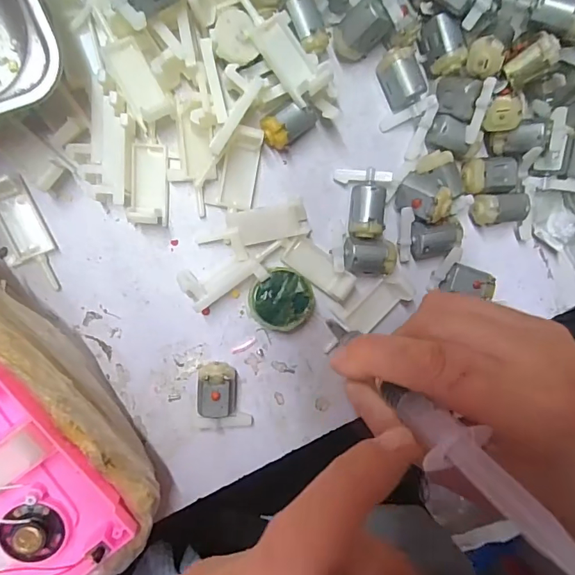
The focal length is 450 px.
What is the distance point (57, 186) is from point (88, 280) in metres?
0.050

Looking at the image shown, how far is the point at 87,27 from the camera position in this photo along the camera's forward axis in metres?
0.218

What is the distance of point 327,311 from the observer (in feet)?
0.822

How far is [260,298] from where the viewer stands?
233 mm

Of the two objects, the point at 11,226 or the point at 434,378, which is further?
the point at 11,226

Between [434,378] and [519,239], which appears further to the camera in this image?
[519,239]

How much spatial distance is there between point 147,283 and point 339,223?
0.109 metres

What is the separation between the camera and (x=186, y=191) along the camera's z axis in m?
0.238

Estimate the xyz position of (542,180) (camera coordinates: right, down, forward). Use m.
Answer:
(0.144, -0.060, 0.253)

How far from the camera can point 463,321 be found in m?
0.169

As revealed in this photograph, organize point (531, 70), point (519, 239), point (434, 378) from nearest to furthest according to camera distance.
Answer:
point (434, 378)
point (531, 70)
point (519, 239)

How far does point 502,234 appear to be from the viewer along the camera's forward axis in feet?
0.869

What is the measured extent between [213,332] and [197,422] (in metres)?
0.052

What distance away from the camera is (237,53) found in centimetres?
21.2

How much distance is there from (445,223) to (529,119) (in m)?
0.082

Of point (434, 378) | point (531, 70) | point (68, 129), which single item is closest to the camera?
point (434, 378)

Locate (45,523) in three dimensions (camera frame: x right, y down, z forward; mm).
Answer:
(-111, 108, 204)

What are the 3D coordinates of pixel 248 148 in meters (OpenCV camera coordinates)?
(-0.020, -0.073, 0.235)

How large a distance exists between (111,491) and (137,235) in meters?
0.125

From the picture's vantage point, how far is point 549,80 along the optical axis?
0.248 m

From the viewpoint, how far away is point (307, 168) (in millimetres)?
245

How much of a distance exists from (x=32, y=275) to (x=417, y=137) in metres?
0.218

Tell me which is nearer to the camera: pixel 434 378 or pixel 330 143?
pixel 434 378
